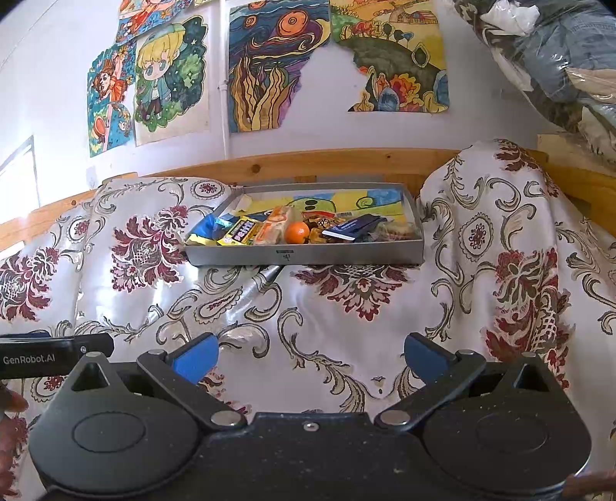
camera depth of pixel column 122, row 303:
35 centimeters
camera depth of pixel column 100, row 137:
68 centimeters
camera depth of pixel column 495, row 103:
50 centimeters
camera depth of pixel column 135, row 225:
44 centimeters
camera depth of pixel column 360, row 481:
4 centimeters
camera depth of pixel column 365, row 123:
59 centimeters
